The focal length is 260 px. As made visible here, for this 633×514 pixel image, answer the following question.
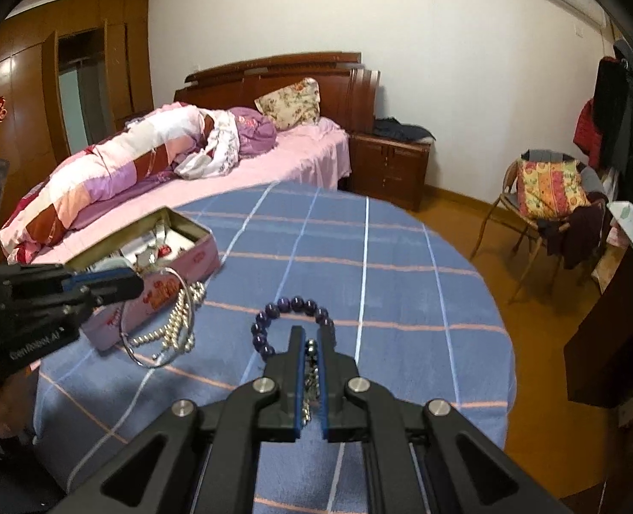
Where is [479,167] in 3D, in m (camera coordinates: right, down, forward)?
(1.262, -0.704, 1.659)

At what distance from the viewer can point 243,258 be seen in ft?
1.092

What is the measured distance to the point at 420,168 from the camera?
4.926 feet

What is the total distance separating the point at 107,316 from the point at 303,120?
5.398 feet

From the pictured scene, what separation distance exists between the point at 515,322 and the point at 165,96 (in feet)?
12.265

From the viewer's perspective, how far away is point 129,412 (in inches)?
6.15

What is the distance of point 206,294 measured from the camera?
28.2 cm

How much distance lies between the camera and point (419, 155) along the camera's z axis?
4.780 feet

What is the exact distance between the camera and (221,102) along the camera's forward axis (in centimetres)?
190.3

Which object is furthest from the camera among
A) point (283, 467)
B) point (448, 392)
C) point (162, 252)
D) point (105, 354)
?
point (162, 252)

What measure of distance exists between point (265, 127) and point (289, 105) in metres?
0.485

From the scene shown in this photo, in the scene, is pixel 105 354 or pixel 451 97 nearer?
pixel 105 354

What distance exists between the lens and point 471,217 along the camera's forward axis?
1701 mm

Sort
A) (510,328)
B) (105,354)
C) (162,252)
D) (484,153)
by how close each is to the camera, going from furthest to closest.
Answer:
1. (484,153)
2. (510,328)
3. (162,252)
4. (105,354)

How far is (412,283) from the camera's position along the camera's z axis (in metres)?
0.289

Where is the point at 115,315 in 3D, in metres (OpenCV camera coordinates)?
(-0.206, 0.058, 0.207)

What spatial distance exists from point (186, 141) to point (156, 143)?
0.503ft

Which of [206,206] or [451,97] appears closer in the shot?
[206,206]

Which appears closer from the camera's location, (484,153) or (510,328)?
(510,328)

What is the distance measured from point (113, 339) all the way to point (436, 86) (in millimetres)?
2116

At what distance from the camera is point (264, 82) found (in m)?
1.710

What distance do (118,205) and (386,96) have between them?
6.054 feet

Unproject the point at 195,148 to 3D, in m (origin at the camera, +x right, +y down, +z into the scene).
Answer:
(-0.552, -0.509, 1.051)
